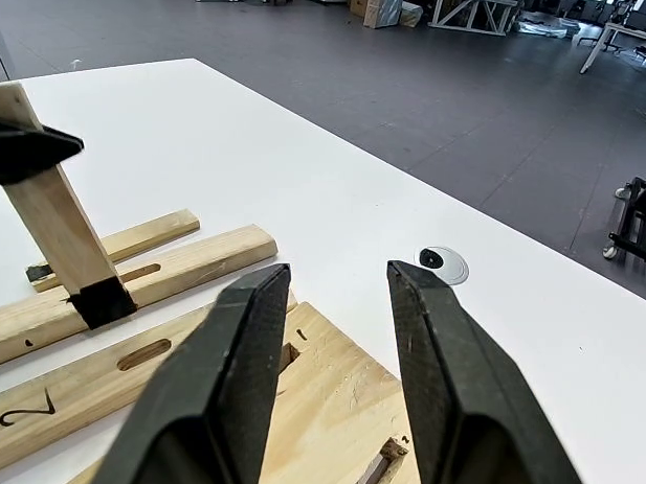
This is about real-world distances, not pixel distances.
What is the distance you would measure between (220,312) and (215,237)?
244 millimetres

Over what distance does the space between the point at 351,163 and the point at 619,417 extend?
1.297 ft

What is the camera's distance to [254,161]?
1.471ft

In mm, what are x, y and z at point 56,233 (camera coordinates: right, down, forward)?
(-141, -4, 173)

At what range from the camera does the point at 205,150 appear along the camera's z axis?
0.456 metres

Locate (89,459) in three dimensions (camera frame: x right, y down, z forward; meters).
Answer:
(-0.135, 0.126, 0.182)

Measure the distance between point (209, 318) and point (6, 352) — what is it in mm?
245

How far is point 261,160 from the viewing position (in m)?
0.452

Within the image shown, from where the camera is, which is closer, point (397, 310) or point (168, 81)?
point (397, 310)

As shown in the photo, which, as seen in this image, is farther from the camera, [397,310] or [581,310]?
[581,310]

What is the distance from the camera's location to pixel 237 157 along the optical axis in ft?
1.478

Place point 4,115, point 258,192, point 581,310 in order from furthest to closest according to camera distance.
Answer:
point 258,192 → point 581,310 → point 4,115

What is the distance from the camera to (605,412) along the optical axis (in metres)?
0.232

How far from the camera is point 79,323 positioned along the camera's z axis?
23.5cm

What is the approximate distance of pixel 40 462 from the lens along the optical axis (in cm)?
17.8

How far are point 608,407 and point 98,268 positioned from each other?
375mm

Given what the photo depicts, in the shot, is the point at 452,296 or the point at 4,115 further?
the point at 4,115

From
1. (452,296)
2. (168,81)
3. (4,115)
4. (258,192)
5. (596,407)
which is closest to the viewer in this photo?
(452,296)

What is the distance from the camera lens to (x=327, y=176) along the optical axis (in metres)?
0.440

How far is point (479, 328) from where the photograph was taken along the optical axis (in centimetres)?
6.4

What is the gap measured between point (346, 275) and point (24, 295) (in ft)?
0.872

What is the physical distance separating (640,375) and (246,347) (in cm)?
36.0

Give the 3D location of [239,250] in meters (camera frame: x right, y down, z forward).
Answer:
(-0.076, 0.008, 0.290)
